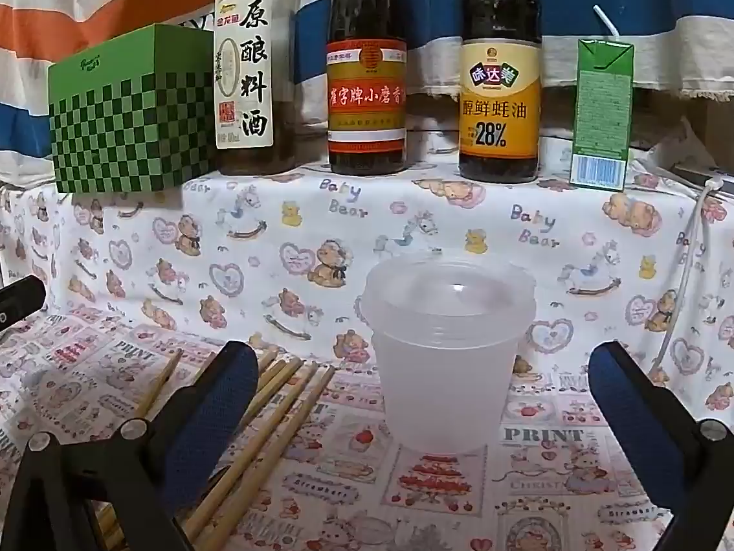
<question>Considering only horizontal position, should the green checkered box at <131, 103> be moved right or left to be centred in the frame?
A) left B) right</question>
<answer>B)</answer>
<question>When the green checkered box at <131, 103> is moved to the red-capped dark bottle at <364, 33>, does it go right or left in the photo?
A) right B) left</question>
<answer>A)</answer>
<question>Seen in the photo, is the green checkered box at <131, 103> positioned left or right of the translucent plastic cup?
A) left B) right</question>
<answer>A)</answer>
<question>Does the translucent plastic cup measure more than 11 cm in width?
A) No B) Yes</question>
<answer>A)</answer>
